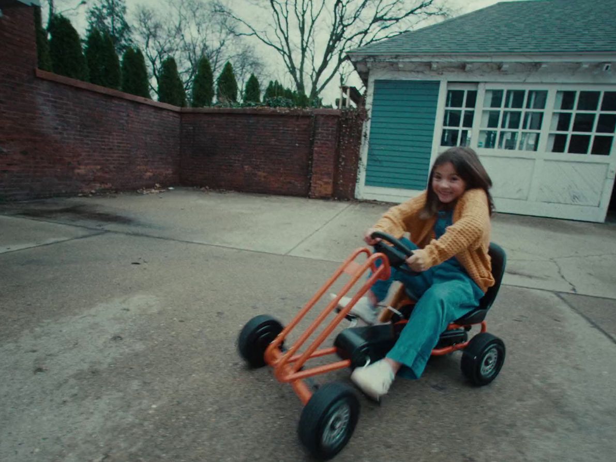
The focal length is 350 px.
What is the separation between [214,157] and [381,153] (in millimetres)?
4743

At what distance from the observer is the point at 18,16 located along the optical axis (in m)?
5.96

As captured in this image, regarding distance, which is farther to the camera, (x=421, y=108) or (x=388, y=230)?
(x=421, y=108)

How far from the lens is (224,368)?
6.72 feet

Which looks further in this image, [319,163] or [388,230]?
[319,163]

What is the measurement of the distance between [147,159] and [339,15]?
20.7 m

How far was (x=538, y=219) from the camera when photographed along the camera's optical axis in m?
7.95

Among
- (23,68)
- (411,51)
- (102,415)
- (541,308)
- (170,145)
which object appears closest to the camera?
(102,415)

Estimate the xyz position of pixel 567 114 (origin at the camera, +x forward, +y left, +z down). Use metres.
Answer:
(7.79, -5.86, -2.62)

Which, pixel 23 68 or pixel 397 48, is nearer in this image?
pixel 23 68

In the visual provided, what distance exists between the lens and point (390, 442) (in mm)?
1581

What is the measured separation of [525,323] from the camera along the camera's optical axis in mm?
2897

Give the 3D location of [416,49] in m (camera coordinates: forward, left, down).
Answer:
(8.23, -2.56, -4.29)

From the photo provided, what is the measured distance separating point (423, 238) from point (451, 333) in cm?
62

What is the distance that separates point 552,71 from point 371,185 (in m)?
4.65

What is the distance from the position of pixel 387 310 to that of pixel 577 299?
259cm

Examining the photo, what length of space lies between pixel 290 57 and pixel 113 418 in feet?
93.0

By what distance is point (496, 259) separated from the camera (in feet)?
6.99

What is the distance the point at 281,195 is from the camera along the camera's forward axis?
9617 millimetres

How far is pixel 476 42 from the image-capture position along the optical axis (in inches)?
324

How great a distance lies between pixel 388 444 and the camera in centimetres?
157

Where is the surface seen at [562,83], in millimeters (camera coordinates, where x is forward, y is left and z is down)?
(7668, -5656, -3273)

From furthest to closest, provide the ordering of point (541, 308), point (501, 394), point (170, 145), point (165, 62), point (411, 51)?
1. point (165, 62)
2. point (170, 145)
3. point (411, 51)
4. point (541, 308)
5. point (501, 394)
